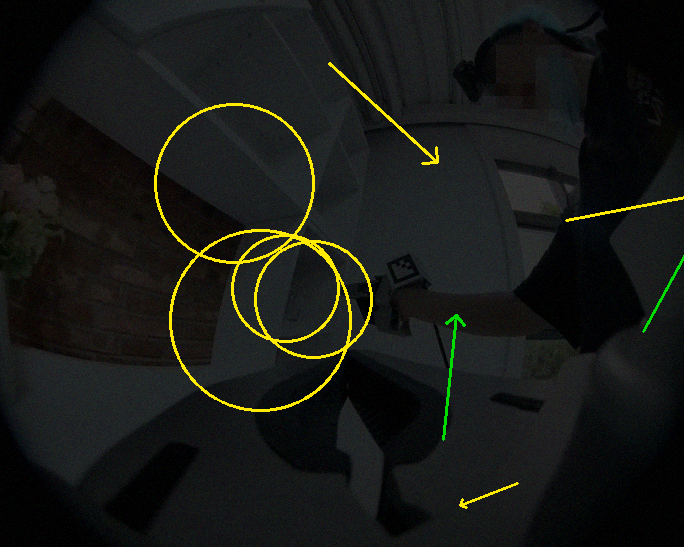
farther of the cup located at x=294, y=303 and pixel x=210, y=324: The cup located at x=294, y=303.
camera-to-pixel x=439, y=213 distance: 85.3 cm.
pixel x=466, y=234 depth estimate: 76.2 cm.
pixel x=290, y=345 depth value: 56.1 cm.
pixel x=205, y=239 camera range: 38.7 cm.
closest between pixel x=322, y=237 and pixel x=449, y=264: Pixel x=322, y=237.
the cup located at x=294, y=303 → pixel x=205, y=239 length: 37.4 cm.
